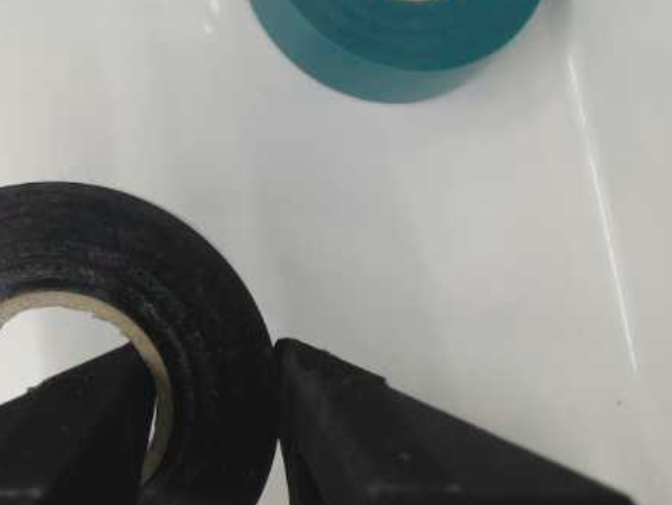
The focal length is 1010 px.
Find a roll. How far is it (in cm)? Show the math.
Location: (378, 41)
Edge pixels: (265, 28), (519, 28)
Size in pixels = 519 - 265 = 254 px
True size ≈ 6.0 cm
Depth = focal length × true size / size in pixels = 1010 × 6.0 / 254 = 23.9 cm
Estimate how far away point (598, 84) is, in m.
0.253
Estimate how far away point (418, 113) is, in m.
0.249
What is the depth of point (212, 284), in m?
0.148
